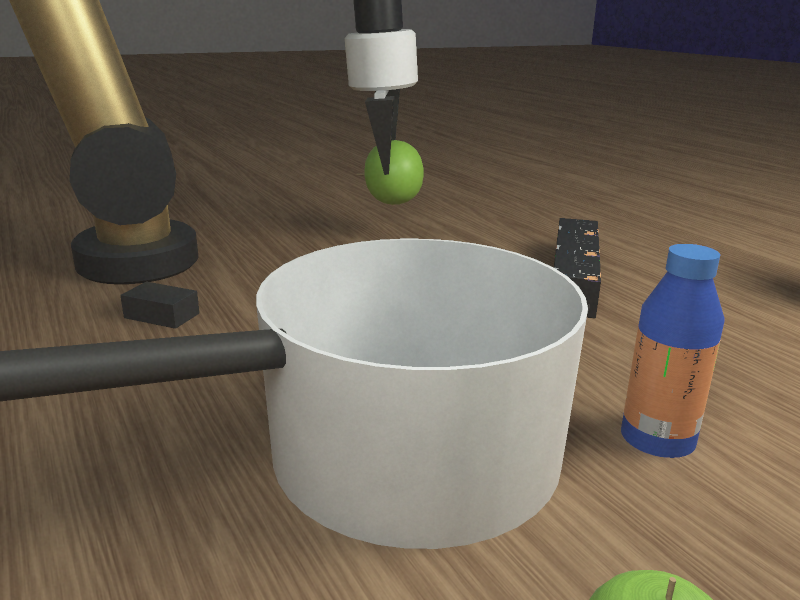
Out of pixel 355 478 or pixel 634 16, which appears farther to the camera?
pixel 634 16

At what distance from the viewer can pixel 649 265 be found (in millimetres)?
804

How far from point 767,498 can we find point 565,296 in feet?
0.57

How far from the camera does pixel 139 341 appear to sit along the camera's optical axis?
331 millimetres

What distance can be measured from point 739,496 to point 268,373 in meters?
0.30

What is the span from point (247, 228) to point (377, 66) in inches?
11.13

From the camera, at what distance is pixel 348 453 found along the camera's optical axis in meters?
0.37

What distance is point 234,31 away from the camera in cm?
364.9

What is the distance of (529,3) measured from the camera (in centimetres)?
446.8

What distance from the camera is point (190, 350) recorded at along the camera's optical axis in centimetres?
33.9

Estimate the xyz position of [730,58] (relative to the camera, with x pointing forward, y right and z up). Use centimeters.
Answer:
(382.6, 182.4, 133.3)

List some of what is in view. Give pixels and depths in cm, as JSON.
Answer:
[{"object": "block", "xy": [160, 304], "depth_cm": 62.8}, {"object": "box", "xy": [580, 258], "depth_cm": 70.3}]

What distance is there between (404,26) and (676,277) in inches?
157.90

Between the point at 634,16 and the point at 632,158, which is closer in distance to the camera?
the point at 632,158

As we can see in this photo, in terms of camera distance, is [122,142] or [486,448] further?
[122,142]

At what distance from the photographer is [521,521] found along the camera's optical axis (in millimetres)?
402

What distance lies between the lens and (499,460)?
14.56 inches

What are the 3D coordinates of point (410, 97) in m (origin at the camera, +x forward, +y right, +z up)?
(2.123, 0.032, 0.620)
